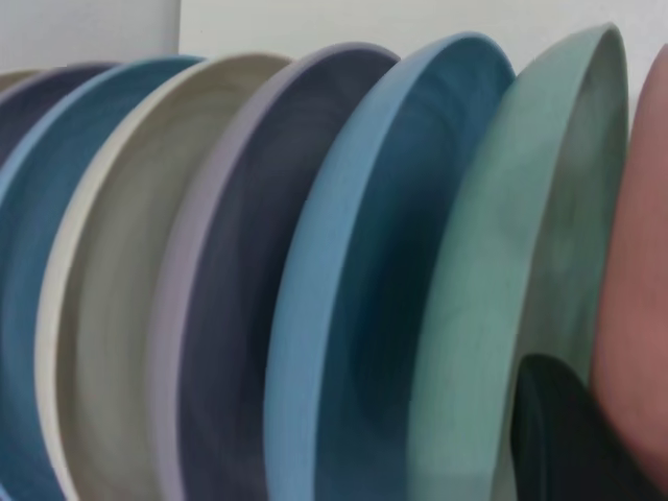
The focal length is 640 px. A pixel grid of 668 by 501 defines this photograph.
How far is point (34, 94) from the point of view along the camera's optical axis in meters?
0.256

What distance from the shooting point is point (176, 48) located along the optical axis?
0.403 m

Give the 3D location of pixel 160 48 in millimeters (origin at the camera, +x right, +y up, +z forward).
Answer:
(-114, 132, 406)

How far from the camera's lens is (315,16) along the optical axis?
14.32 inches

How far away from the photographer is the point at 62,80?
0.265 m

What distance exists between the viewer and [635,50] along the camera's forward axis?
11.56 inches

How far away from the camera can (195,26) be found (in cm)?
39.5

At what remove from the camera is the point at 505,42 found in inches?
12.65

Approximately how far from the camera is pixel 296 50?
0.371 metres

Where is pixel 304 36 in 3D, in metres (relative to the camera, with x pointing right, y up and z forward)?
(-0.021, 0.127, 0.368)

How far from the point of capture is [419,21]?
341 millimetres

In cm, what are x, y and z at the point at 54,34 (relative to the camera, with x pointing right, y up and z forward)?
(-19.0, 14.9, 42.9)
